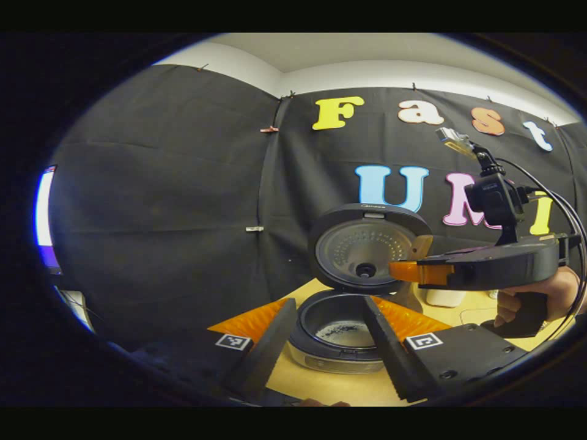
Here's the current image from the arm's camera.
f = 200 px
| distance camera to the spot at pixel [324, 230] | 342 millimeters. |
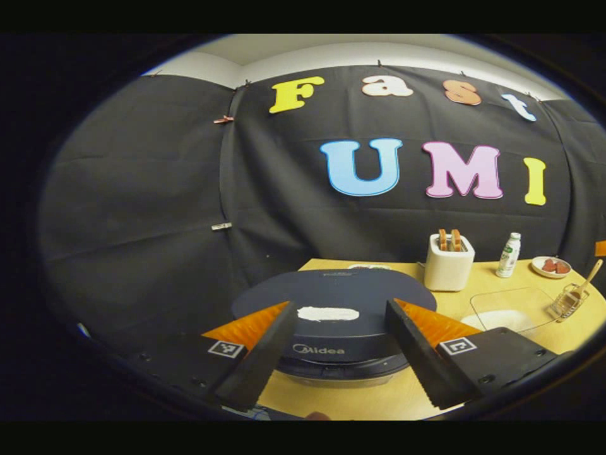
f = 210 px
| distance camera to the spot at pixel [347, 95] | 707 millimeters. |
